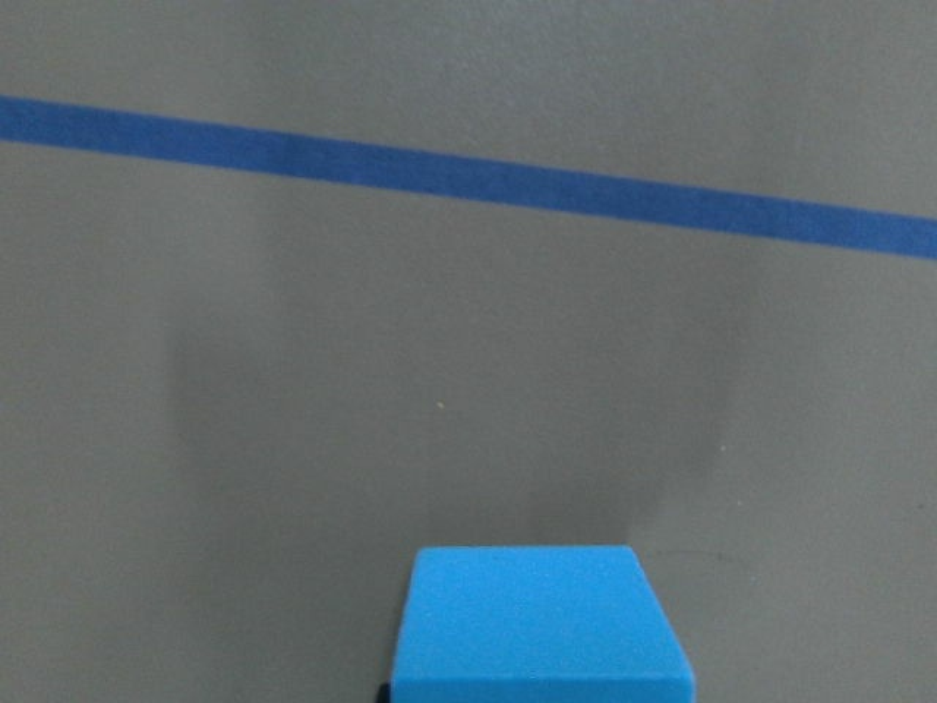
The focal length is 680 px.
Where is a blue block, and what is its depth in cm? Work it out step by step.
Position in the image: (505, 623)
Opposite edges: (401, 624), (668, 624)
Size in the image = 668 - 401 = 267 px
Actual size ≈ 5.1 cm
Distance from the camera = focal length · actual size / size in the image = 680 · 5.1 / 267 = 13.0 cm
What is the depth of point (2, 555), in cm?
18.0
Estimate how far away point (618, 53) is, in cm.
17.1
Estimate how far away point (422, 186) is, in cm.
17.3
